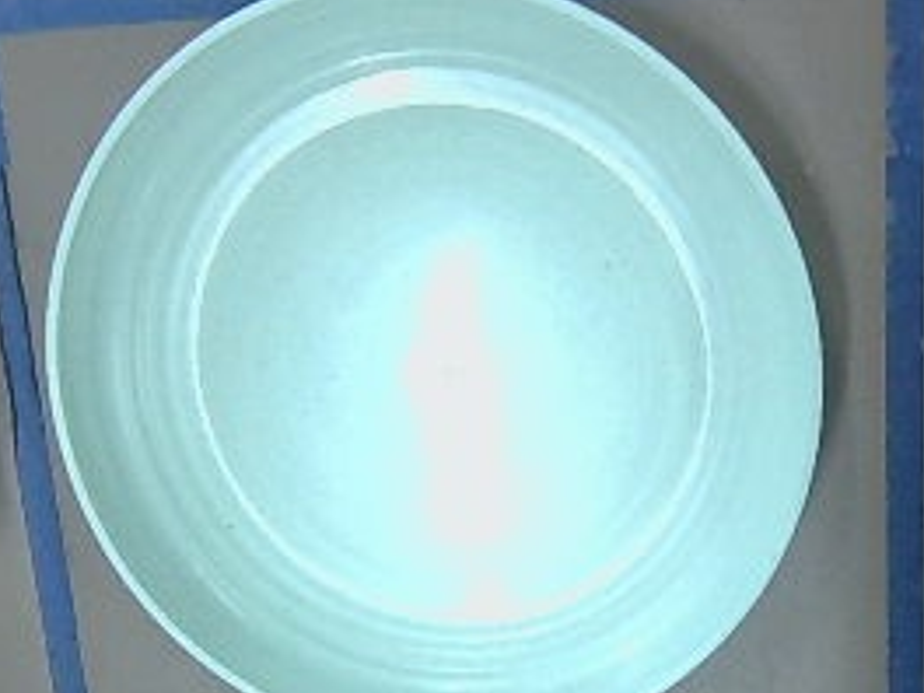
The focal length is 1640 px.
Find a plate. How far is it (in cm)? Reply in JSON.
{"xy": [435, 337], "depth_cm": 42.6}
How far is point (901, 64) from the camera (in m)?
0.402
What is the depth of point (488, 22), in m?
0.390
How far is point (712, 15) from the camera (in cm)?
40.2
